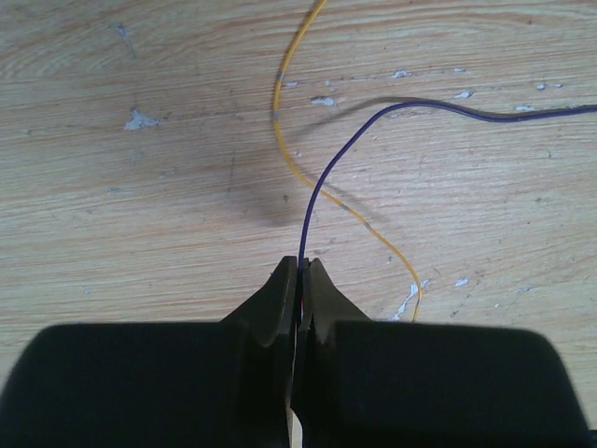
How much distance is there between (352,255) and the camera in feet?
0.587

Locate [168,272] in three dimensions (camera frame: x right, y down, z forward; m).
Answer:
(-0.062, 0.023, 0.175)

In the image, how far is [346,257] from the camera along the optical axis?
0.179 metres

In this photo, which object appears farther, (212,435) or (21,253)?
(21,253)

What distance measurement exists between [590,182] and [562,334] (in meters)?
0.120

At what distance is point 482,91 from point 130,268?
168mm

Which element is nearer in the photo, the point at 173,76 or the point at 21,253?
the point at 173,76

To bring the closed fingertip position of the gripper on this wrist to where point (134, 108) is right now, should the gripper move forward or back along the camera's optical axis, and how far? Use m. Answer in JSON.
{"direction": "back", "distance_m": 0.020}

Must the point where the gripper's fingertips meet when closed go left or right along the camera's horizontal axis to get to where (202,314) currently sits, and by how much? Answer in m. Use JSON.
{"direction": "left", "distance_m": 0.044}

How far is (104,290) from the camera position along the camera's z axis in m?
0.179

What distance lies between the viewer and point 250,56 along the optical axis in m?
0.123

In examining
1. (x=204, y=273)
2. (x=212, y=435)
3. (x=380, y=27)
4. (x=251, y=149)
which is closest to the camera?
(x=212, y=435)

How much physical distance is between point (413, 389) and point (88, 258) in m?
0.171

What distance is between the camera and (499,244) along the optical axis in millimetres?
182

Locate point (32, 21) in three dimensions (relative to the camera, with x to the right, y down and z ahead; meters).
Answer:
(-0.081, -0.062, 0.112)

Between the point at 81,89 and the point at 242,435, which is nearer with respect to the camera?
the point at 242,435

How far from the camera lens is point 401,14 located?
0.119 metres

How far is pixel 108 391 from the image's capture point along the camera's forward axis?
3.1 cm

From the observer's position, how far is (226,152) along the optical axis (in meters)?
0.142

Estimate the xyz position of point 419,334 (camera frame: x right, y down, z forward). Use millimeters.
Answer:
(11, 10, 34)

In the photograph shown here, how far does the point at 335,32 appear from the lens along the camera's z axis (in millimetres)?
121

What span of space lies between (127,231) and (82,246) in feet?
0.075

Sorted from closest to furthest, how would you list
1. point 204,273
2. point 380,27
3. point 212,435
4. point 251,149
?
1. point 212,435
2. point 380,27
3. point 251,149
4. point 204,273

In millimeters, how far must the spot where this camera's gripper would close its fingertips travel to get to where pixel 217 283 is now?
47

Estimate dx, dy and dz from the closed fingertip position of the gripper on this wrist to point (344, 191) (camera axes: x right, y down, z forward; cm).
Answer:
(2.7, -3.2, 0.8)

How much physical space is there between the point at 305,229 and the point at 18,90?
115mm

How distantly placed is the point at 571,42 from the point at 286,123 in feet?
0.347
